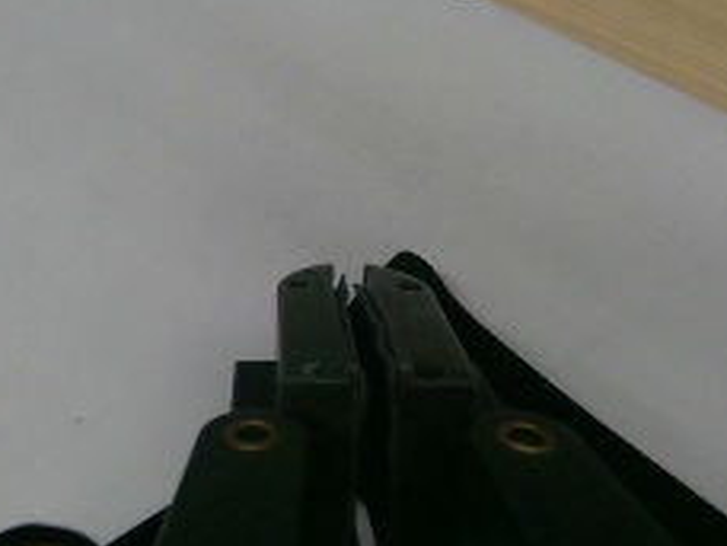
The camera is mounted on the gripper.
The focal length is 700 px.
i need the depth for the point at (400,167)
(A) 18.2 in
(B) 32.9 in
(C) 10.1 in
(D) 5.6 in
(D) 5.6 in

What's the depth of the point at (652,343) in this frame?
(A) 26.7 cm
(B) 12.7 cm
(B) 12.7 cm

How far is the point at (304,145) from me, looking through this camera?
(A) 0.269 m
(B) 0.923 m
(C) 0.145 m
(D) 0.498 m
(C) 0.145 m

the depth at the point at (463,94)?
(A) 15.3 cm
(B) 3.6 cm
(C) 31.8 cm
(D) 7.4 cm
(A) 15.3 cm

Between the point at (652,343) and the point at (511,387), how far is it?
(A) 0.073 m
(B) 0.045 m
(B) 0.045 m

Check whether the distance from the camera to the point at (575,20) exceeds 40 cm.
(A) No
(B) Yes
(A) No

